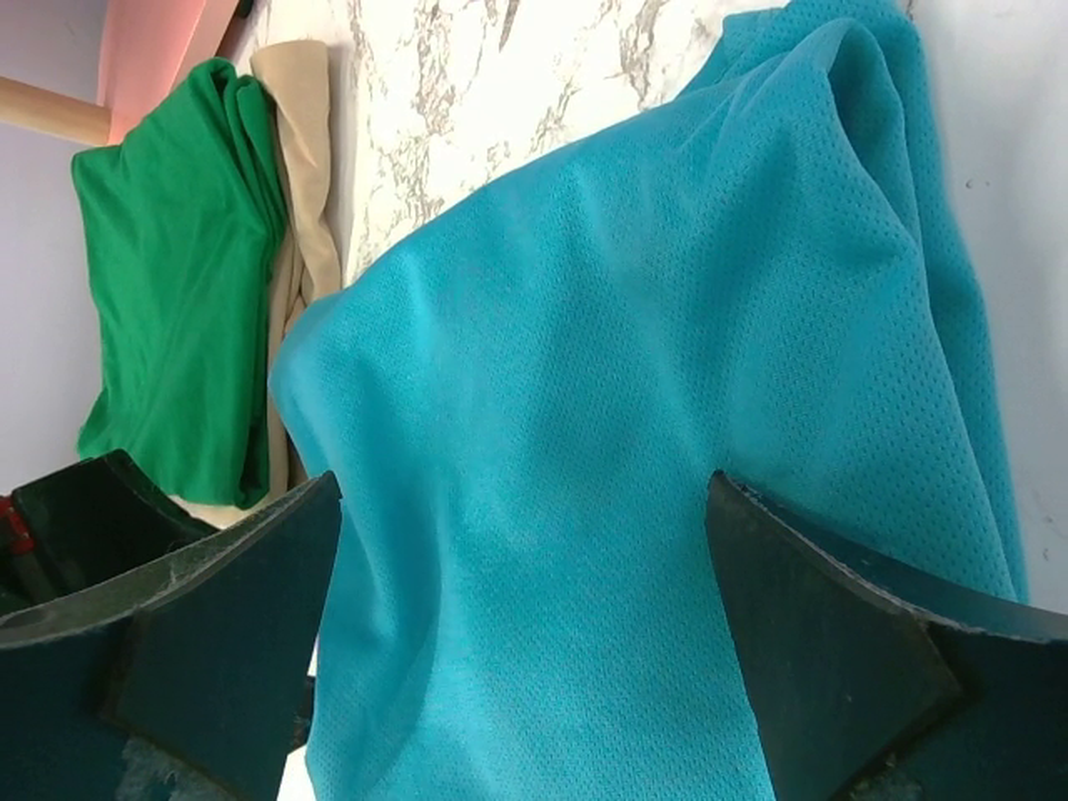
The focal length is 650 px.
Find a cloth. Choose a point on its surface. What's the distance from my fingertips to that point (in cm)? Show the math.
Where the fingertips would meet: pixel (522, 493), depth ≈ 14.9 cm
Cloth: pixel (728, 282), depth ≈ 13.6 cm
Forward = object depth - fingertip depth = 13.6 - 14.9 = -1.3 cm
Right of the fingertips ≈ 4.3 cm
Down from the fingertips ≈ -4.6 cm
Straight-line distance = √(forward² + right² + down²) = √((-1.3)² + 4.3² + (-4.6)²) = 6.4 cm
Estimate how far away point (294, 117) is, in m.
0.286
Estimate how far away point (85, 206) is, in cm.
39.7
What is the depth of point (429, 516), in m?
0.199
